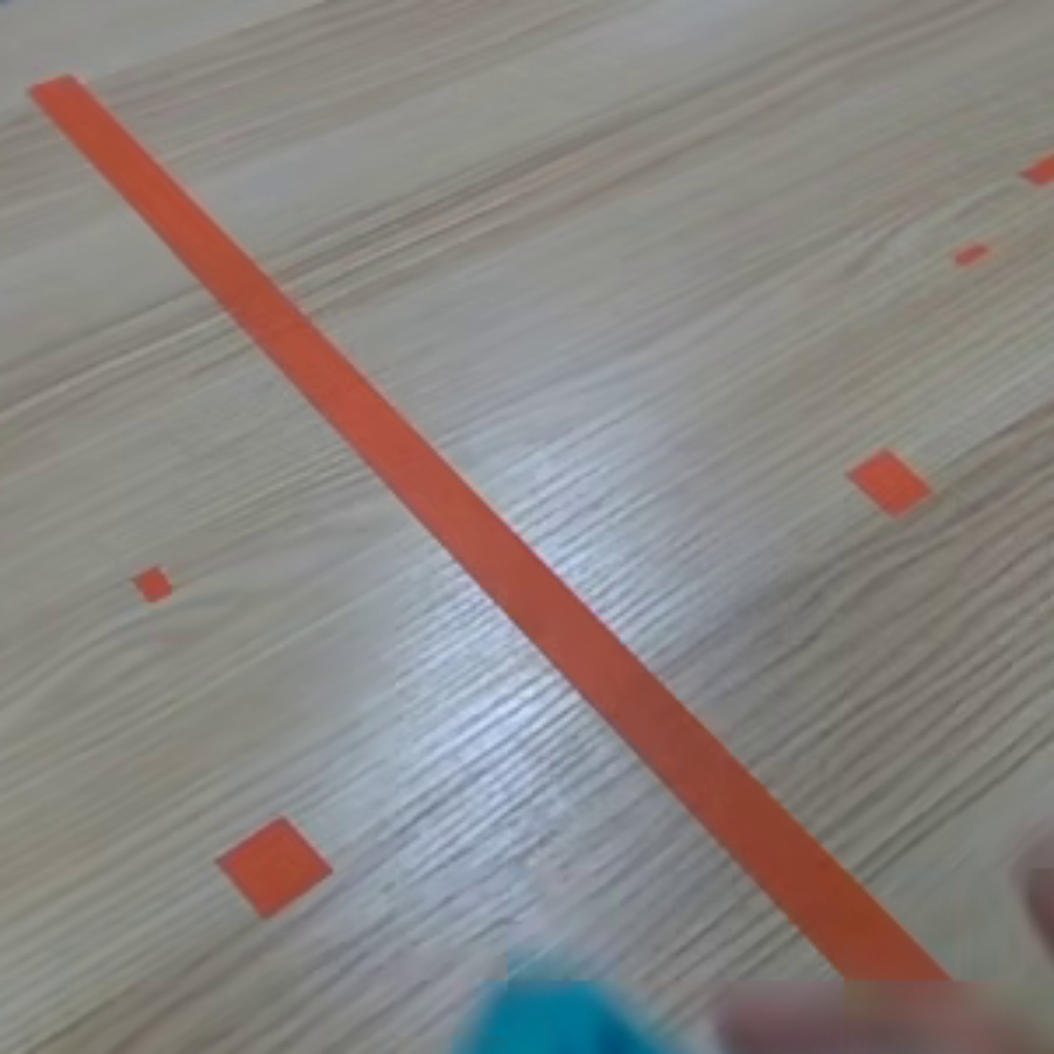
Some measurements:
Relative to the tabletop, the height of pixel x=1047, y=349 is 0 millimetres.
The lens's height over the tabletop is 306 millimetres.
